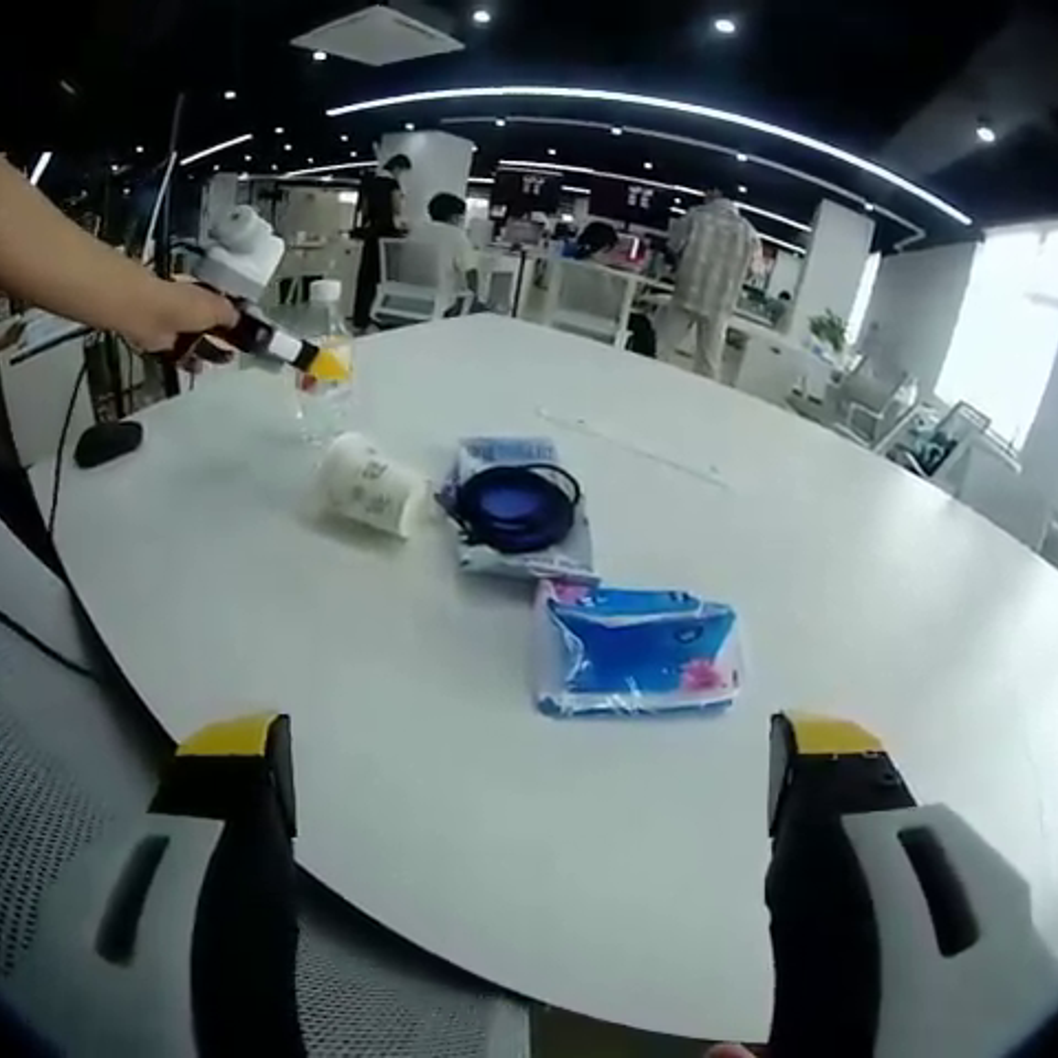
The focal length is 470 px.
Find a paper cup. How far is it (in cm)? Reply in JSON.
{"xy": [380, 494], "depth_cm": 33.5}
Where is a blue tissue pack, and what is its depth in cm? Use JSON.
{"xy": [620, 651], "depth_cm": 26.9}
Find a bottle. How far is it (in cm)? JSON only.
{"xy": [322, 397], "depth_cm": 42.8}
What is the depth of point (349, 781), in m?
0.197
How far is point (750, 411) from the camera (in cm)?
90.0
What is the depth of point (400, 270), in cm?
284.8
